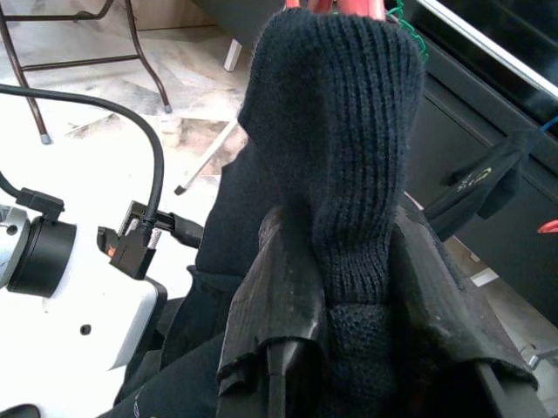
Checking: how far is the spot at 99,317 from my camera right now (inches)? 8.0 inches
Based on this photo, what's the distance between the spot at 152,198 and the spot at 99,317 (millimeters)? 75 millimeters
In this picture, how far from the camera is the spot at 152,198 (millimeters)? 221 millimeters
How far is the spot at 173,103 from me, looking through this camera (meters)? 1.276 meters
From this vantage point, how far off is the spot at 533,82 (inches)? 27.6 inches
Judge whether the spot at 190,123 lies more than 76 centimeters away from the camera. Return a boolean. true
